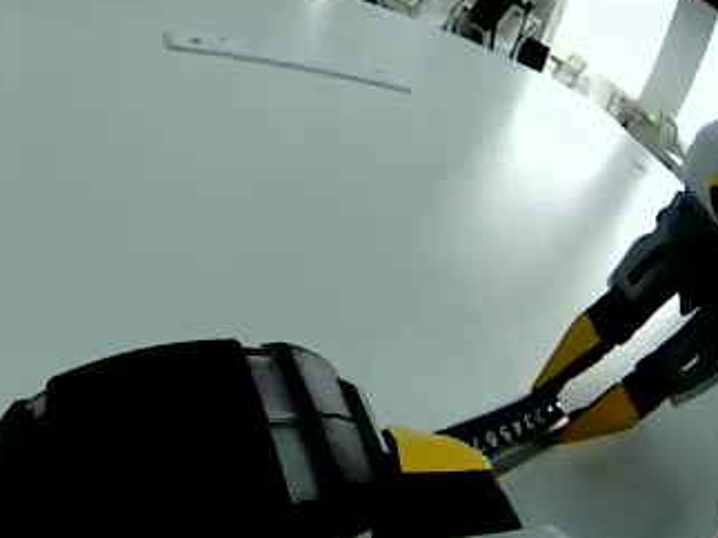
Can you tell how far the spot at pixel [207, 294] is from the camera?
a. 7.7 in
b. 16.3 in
a
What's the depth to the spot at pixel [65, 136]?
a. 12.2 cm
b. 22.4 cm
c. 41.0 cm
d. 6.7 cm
b
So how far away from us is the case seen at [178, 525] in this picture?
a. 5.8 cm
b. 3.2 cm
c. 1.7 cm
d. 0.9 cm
a
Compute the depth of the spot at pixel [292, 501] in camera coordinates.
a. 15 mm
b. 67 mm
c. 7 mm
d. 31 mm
b
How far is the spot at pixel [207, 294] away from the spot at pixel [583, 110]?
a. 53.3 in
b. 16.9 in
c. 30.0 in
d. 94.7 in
a
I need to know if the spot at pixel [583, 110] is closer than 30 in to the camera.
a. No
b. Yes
a
